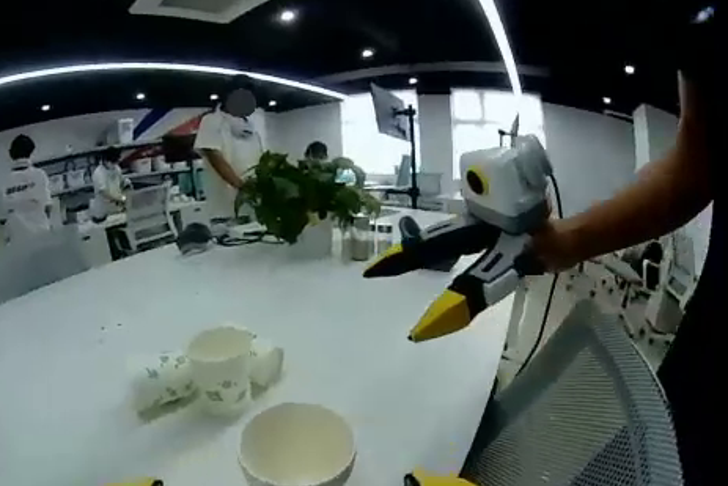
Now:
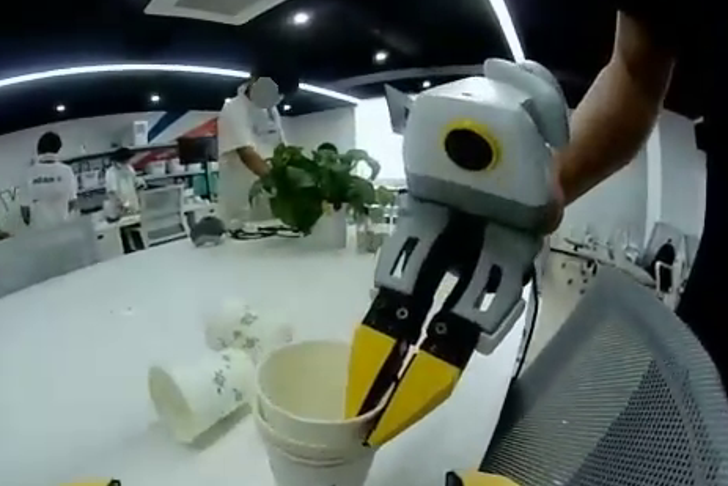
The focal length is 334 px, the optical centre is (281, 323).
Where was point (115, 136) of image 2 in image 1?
[100, 134]
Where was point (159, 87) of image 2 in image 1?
[144, 85]
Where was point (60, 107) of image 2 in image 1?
[45, 107]
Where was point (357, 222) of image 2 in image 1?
[342, 230]
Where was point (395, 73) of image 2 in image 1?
[381, 69]
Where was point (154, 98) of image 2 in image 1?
[139, 96]
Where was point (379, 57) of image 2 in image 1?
[366, 54]
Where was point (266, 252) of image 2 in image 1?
[252, 260]
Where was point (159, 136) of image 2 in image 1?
[144, 133]
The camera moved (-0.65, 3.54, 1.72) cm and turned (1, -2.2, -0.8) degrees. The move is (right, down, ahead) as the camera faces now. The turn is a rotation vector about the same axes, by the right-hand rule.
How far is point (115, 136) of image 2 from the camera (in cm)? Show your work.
Same point in image 1: (100, 134)
Lens distortion: too large to triangulate
Depth ≈ 419.1 cm
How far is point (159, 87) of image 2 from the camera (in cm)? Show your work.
Same point in image 1: (144, 85)
Lens distortion: too large to triangulate
Depth ≈ 401.6 cm
